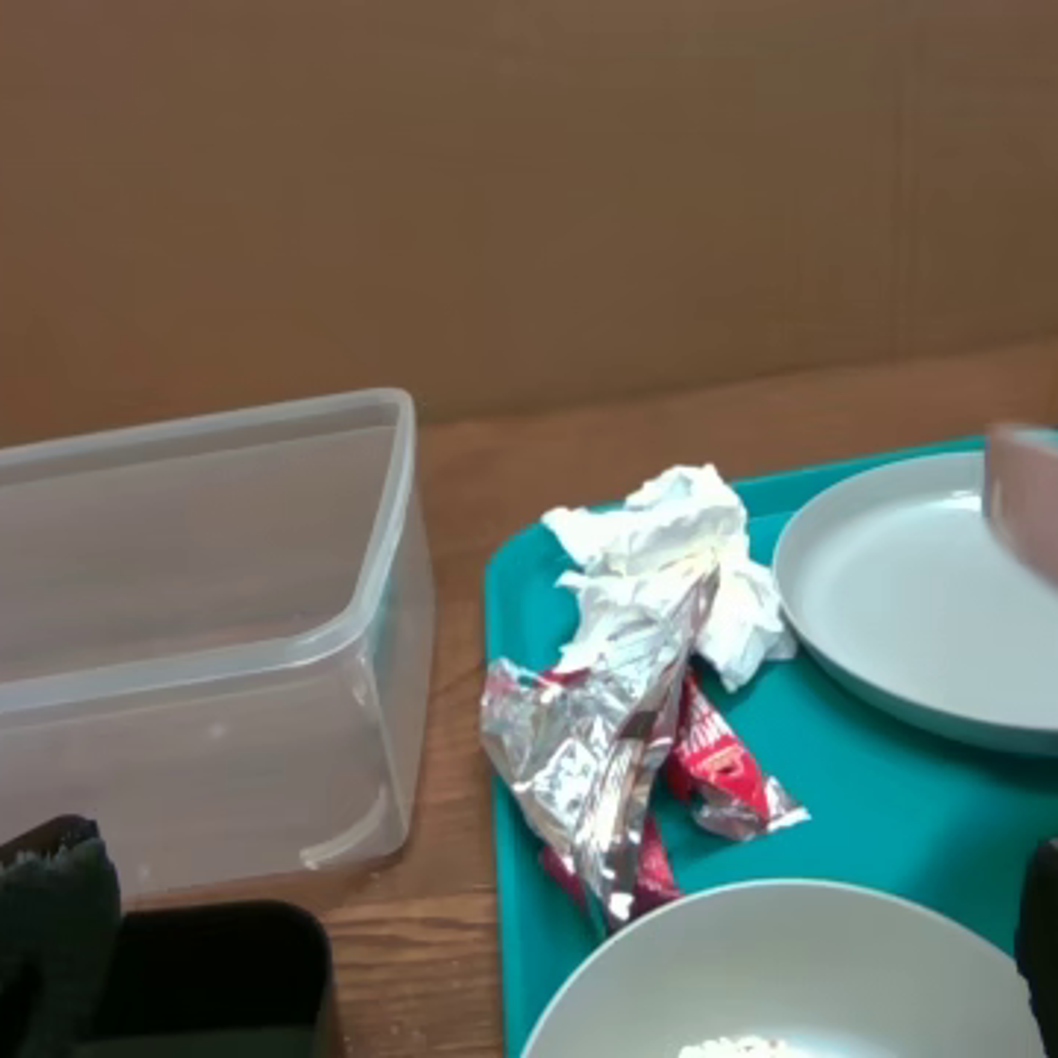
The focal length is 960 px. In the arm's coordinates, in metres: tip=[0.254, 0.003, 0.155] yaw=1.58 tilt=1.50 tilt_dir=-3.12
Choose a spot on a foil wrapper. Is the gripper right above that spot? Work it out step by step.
Foil wrapper: at (583, 721)
Spot straight below the gripper: below the picture
Gap right in the picture: about -0.012 m
Gap up in the picture: about 0.156 m
Picture right, in the arm's axes = (cos(yaw), sin(yaw)) = (cos(1.58), sin(1.58)) = (-0.009, 1.000)
Picture up, in the arm's axes = (-sin(yaw), cos(yaw)) = (-1.000, -0.009)
Move = gap right * picture right + gap up * picture up = -0.012 * (-0.009, 1.000) + 0.156 * (-1.000, -0.009) = (-0.156, -0.013) m
Target = tip + move = (0.254, 0.003) + (-0.156, -0.013) = (0.098, -0.010) m
Length of the move = sqrt((-0.156)^2 + (-0.013)^2) = 0.157 m
Lined up (within 0.02 m)? 0.157 >= 0.02, so no
